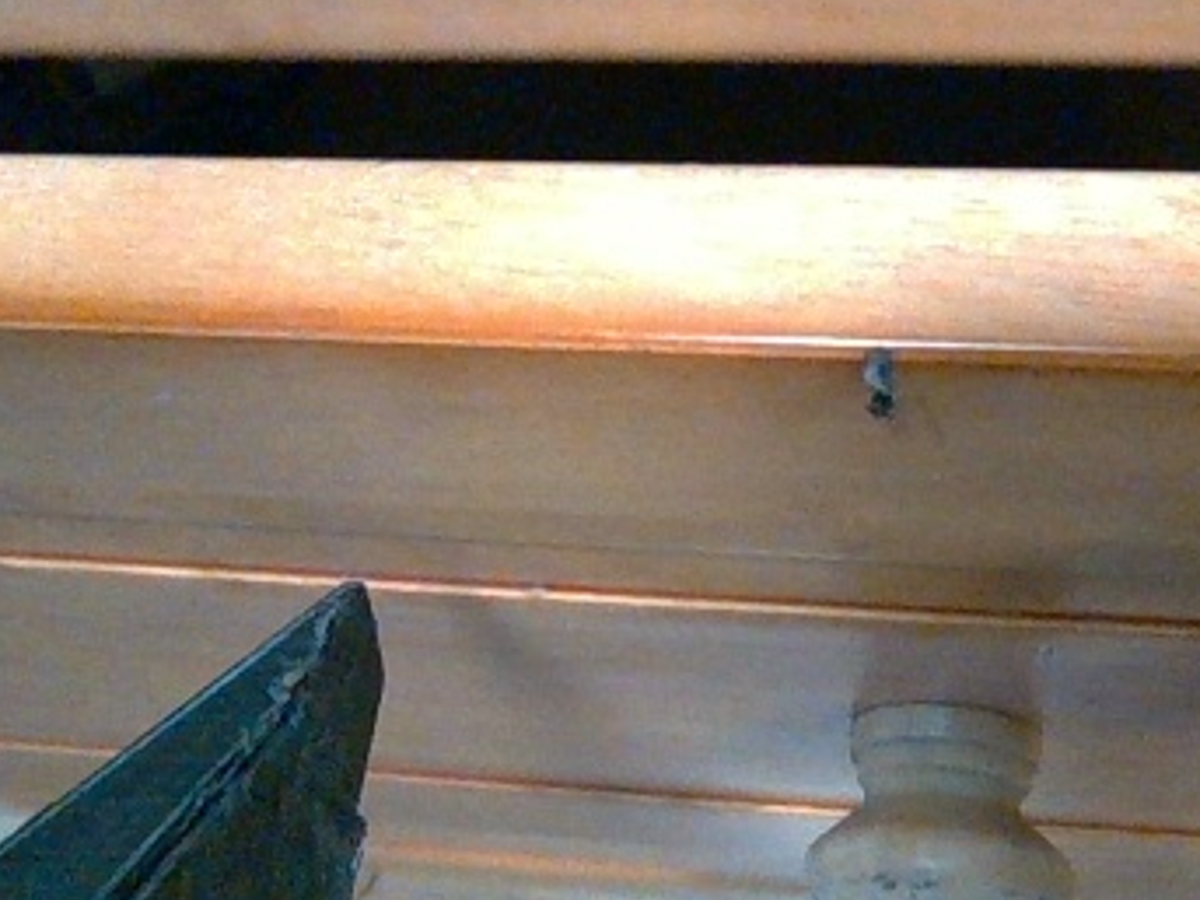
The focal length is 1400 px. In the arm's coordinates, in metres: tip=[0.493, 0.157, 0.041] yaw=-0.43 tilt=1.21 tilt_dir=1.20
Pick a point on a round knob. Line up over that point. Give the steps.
Round knob: pixel (932, 873)
Going straight down, the gripper lands at: (914, 616)
Gap right in the picture ≈ 0.000 m
Gap up in the picture ≈ -0.010 m
Picture right, in the arm's axes = (cos(yaw), sin(yaw)) = (cos(-0.43), sin(-0.43)) = (0.909, -0.417)
Picture up, in the arm's axes = (-sin(yaw), cos(yaw)) = (0.417, 0.909)
Move = gap right × picture right + gap up × picture up = 0.000 × (0.909, -0.417) + (-0.010) × (0.417, 0.909) = (-0.004, -0.009) m
Goal = tip + move = (0.493, 0.157) + (-0.004, -0.009) = (0.489, 0.148) m
Length of the move = √((-0.004)² + (-0.009)²) = 0.010 m
Lined up before the move (within 0.02 m)? 0.010 < 0.02, so yes
